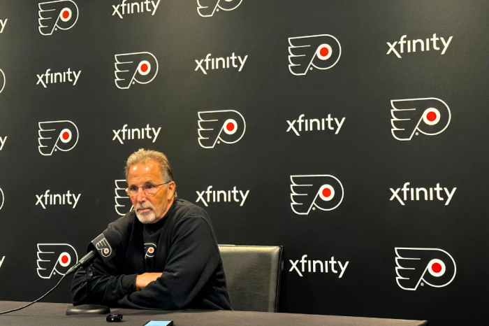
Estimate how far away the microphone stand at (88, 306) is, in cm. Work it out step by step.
Edges: (90, 264), (90, 314)
True span across the line of sight ≈ 19.0 cm
Apparent span = 314 - 264 = 50 px
Focal length ≈ 540 px
Distance from the camera = focal length · true span / apparent span = 540 · 19.0 / 50 = 205.2 cm
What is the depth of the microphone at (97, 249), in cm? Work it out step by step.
Edges: (65, 275), (108, 241)
True span across the line of sight ≈ 21.8 cm
Apparent span = √((108 - 65)² + (275 - 241)²) = 55 px
Distance from the camera = focal length · true span / apparent span = 540 · 21.8 / 55 = 214.0 cm
